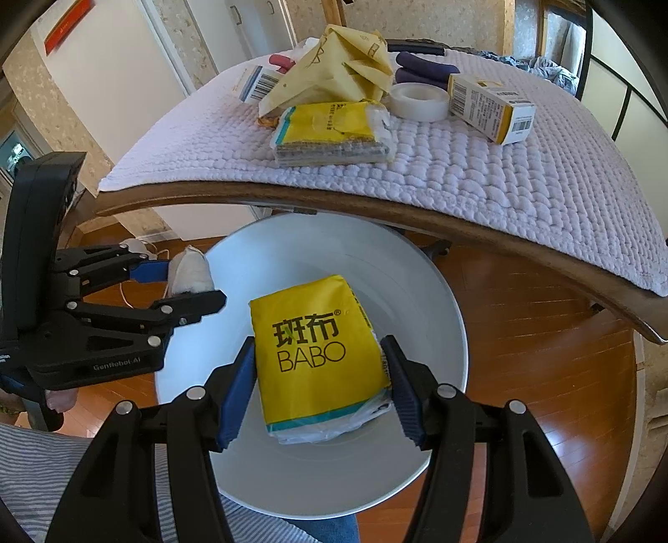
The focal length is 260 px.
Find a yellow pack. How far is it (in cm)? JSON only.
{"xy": [317, 355], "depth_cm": 10.5}
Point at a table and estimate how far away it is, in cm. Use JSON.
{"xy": [501, 201], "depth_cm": 11.2}
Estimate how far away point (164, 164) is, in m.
0.205
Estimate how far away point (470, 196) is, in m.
0.117
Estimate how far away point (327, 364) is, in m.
0.103
